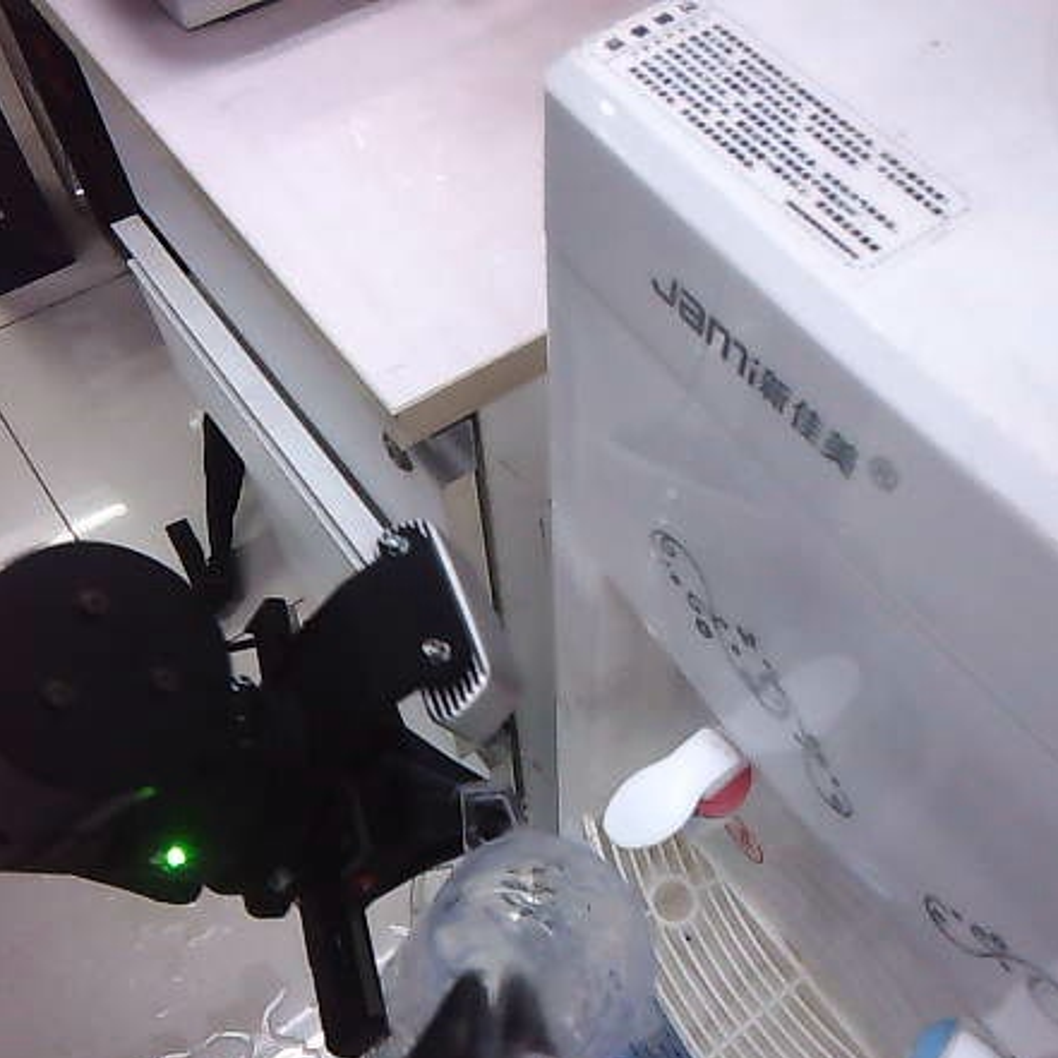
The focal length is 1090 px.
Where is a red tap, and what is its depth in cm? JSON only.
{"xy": [680, 790], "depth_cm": 31.2}
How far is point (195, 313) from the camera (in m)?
0.733
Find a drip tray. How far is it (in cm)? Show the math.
Position in the image: (764, 1008)
Edges: (675, 1025), (783, 941)
Apparent size = √((783 - 675)² + (1025 - 941)²) = 137 px
Actual size ≈ 6.1 cm
Distance = focal length × actual size / apparent size = 1090 × 6.1 / 137 = 48.5 cm
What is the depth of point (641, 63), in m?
0.216
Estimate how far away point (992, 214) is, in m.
0.194
